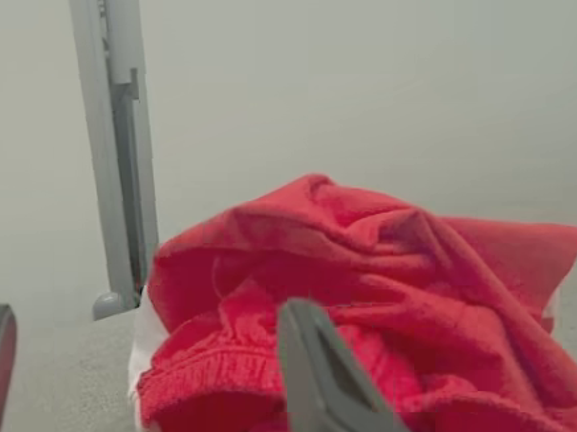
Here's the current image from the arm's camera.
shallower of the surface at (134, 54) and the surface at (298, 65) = The surface at (134, 54).
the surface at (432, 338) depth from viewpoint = 24 centimetres.
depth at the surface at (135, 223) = 77 centimetres.
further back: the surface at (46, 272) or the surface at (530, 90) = The surface at (530, 90).
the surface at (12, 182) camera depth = 66 centimetres.
